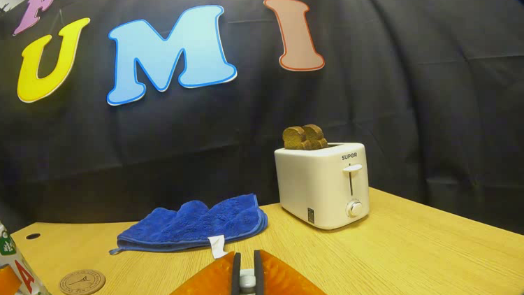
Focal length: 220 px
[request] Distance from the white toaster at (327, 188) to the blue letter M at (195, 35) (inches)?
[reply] 23.7 inches
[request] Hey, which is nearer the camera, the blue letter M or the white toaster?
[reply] the white toaster
